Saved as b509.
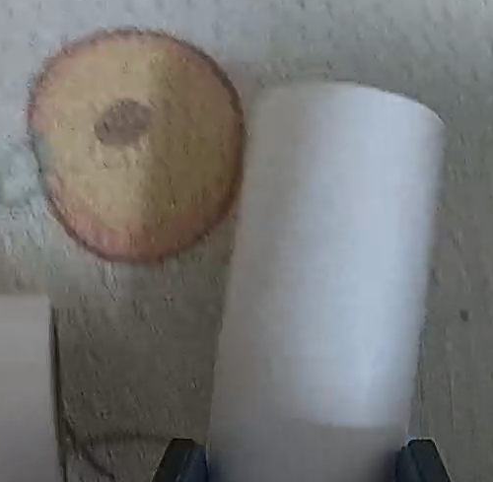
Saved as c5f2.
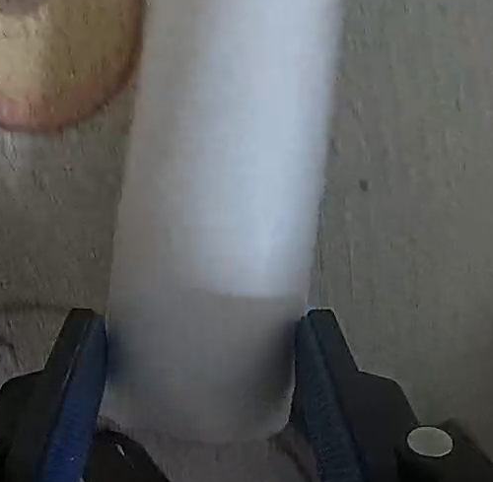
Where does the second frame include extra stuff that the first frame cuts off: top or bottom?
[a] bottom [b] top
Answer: a
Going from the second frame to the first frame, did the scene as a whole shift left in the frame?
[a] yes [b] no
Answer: b
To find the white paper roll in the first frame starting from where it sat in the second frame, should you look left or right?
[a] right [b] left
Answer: a
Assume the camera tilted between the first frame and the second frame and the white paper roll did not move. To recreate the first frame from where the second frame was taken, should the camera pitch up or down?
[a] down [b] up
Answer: b
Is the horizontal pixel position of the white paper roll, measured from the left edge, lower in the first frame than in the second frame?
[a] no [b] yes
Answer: a
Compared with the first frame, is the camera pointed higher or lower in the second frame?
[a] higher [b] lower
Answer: b
